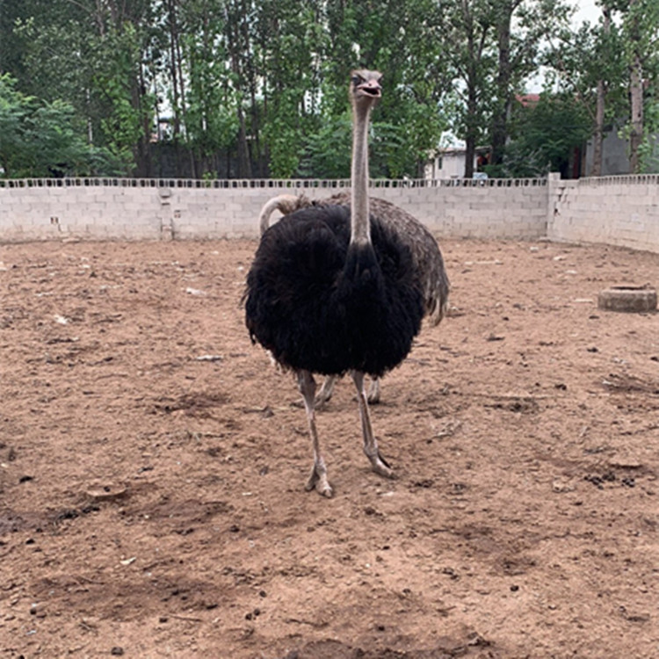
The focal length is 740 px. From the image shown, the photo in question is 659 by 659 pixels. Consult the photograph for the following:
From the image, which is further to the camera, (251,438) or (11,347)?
(11,347)

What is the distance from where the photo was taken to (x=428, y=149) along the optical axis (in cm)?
1984

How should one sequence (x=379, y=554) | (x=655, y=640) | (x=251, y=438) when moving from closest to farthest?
(x=655, y=640), (x=379, y=554), (x=251, y=438)

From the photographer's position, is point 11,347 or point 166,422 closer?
point 166,422

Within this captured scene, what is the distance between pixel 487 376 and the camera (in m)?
4.87

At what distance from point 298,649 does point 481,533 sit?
99 centimetres

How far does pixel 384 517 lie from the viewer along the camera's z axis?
299 centimetres

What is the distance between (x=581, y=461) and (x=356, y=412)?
4.36ft

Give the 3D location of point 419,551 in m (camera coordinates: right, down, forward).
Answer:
(0.33, 0.82, 2.72)

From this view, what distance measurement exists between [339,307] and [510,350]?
2906mm

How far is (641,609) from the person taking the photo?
7.70ft

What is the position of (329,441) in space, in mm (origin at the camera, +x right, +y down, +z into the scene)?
(-2, 593, 3893)

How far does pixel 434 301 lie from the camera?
4621mm

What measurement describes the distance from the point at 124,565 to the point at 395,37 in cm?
1807

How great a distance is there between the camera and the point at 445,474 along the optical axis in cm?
343

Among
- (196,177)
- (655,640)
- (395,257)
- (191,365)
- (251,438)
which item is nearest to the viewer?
(655,640)

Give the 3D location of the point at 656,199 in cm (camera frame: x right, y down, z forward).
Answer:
(477, -190, 1071)

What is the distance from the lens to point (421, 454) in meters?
3.68

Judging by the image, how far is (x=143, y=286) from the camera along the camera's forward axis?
8227 mm

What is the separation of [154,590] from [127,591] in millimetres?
90

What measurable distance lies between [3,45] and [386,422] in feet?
73.7

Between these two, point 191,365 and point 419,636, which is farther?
point 191,365

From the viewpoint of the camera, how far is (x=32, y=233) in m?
13.0
